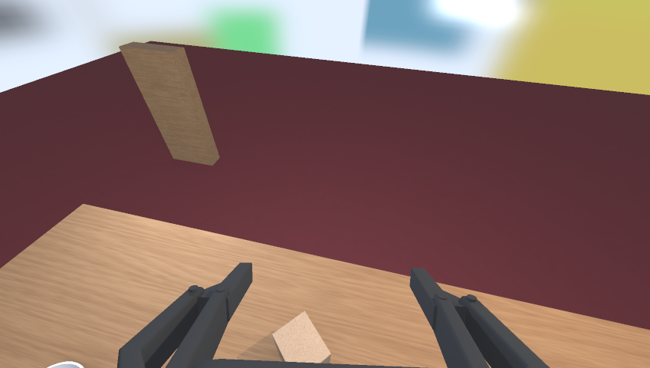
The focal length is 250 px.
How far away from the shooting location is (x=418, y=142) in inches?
100.29

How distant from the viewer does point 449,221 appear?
179.9 centimetres

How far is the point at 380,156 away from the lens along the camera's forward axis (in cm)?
235.2

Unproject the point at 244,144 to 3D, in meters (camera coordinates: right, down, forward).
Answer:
(-0.787, -0.388, 2.415)

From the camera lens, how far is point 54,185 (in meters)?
1.925

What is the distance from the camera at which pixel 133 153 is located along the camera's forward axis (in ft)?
7.387

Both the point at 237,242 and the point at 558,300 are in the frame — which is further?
the point at 558,300

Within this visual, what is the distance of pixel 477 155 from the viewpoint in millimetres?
2413

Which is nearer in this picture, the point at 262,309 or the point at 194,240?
the point at 262,309

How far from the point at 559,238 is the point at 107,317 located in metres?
2.410

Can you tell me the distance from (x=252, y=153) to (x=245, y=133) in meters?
0.384

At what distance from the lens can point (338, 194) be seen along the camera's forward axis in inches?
77.19

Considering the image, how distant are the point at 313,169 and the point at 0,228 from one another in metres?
2.155

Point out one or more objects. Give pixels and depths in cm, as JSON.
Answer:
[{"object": "box", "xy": [301, 342], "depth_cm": 39.3}]

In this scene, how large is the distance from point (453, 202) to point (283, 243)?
135.2cm

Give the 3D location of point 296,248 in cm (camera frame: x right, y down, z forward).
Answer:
(-18.6, 41.5, 159.5)

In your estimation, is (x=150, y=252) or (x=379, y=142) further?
(x=379, y=142)

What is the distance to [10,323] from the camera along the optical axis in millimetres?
460
